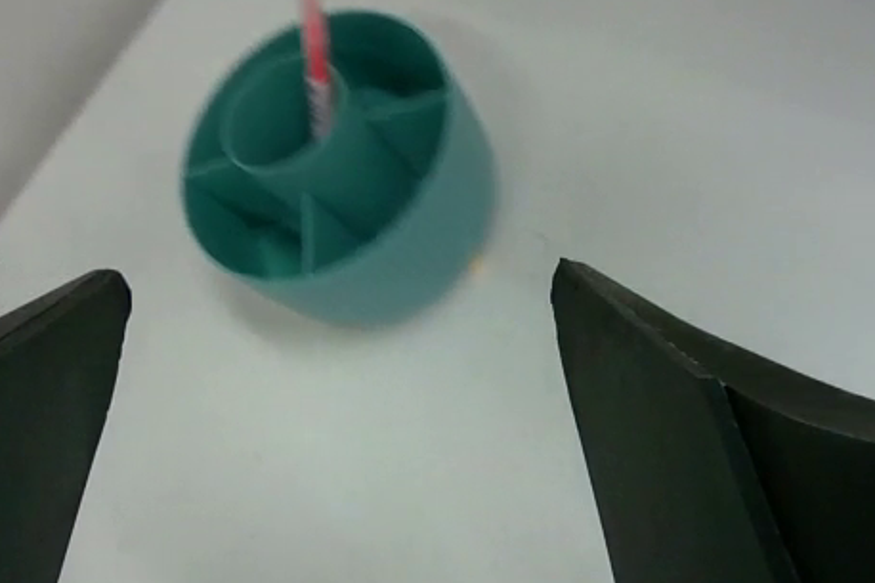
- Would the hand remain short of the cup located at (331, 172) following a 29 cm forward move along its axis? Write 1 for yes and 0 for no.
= 0
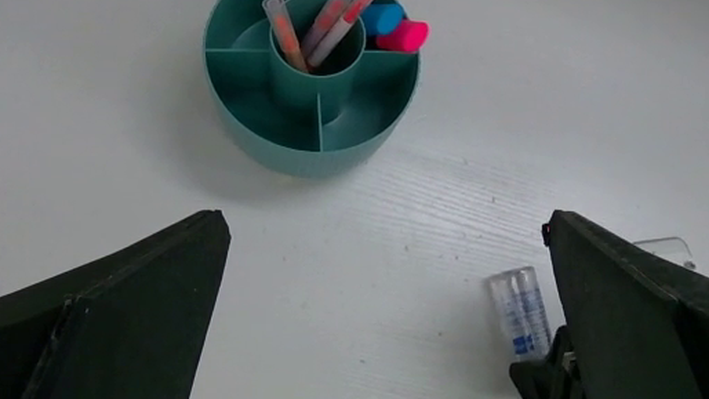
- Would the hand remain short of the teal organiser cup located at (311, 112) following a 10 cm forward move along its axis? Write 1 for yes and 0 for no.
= 1
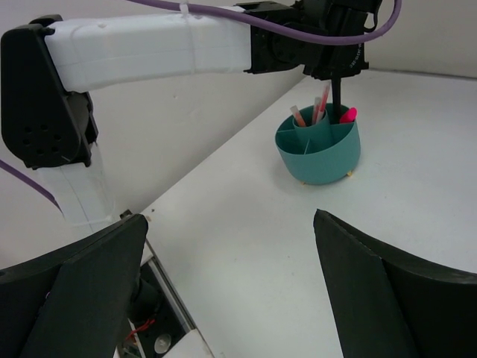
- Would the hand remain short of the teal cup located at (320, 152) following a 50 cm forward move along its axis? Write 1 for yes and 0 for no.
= 0
